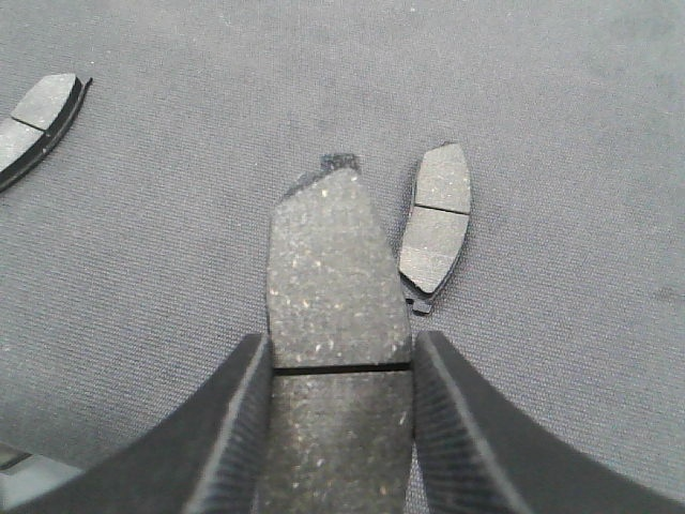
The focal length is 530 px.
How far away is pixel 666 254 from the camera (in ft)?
1.011

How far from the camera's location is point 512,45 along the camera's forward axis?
1.249 ft

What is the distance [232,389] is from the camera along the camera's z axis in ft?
0.302

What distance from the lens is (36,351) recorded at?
11.62 inches

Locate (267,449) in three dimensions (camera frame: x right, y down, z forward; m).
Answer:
(-0.016, 0.044, 0.112)

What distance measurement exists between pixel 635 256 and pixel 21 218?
1.213ft

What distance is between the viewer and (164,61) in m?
0.384

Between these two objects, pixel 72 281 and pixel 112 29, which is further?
pixel 112 29

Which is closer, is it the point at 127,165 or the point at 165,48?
the point at 127,165

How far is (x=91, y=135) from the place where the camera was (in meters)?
0.357

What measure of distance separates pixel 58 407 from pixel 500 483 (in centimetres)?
28.3

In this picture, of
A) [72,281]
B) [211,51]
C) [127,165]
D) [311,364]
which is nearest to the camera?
[311,364]

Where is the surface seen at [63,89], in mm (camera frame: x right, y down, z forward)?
(-189, -101, 360)

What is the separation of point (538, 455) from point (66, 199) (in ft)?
1.104

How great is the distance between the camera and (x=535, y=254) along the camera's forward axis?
12.22 inches

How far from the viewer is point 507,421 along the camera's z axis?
0.081m

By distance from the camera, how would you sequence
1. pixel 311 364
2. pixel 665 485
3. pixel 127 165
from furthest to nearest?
pixel 127 165, pixel 665 485, pixel 311 364

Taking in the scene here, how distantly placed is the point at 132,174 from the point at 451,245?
207 mm

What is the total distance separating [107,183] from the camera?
13.38 inches

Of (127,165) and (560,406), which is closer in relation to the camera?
(560,406)

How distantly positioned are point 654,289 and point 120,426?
30.0 centimetres

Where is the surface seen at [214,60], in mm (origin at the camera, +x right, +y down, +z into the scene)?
(-93, -129, 383)

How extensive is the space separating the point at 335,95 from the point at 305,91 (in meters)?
0.021
